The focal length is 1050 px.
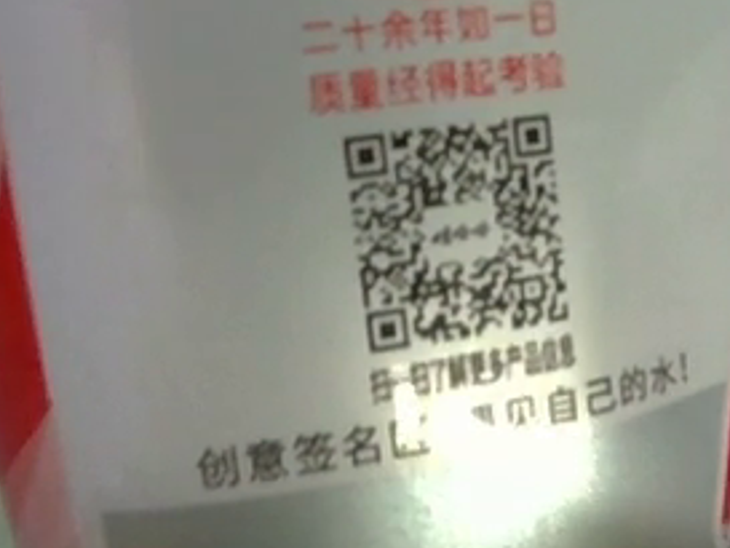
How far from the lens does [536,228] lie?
0.198 feet

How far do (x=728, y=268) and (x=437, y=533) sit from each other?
0.082ft

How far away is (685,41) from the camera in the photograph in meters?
0.062

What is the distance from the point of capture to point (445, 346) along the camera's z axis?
6.0 cm

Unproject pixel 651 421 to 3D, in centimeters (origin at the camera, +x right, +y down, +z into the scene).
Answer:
(1.8, 0.9, 6.5)

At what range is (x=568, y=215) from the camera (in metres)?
0.061

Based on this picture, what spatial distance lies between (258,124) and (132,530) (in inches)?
0.97

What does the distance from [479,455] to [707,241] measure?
0.020 metres

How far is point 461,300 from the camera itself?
0.060 m

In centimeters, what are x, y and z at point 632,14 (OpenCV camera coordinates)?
(1.6, -1.5, 6.0)

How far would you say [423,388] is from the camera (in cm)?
6.0

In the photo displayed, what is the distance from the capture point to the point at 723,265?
66mm

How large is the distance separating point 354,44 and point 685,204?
2.3 centimetres

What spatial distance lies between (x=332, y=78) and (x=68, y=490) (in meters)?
0.028

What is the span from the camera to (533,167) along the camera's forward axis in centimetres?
6.0

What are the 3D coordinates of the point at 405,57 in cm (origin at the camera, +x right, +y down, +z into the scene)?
(0.2, -1.2, 5.7)

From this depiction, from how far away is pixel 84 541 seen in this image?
0.063m
